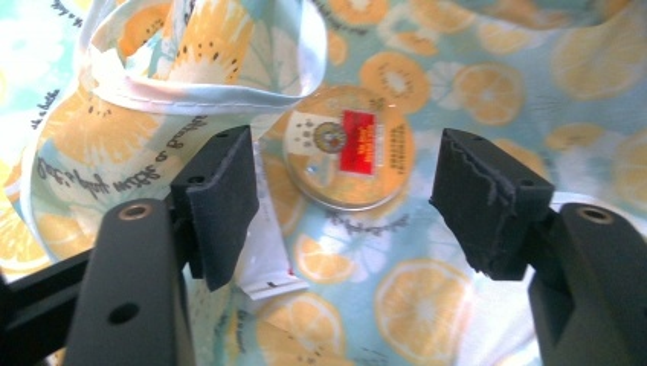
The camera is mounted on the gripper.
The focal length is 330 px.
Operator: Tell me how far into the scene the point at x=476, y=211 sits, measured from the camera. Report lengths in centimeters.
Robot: Around 8.9 cm
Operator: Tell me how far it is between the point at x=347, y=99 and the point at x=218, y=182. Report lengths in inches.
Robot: Around 4.8 in
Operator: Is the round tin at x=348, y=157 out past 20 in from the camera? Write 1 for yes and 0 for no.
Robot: 0
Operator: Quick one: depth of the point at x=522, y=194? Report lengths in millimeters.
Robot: Around 74 mm
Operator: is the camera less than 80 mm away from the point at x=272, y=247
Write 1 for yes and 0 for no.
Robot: 0
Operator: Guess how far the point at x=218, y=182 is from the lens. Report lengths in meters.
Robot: Around 0.079 m
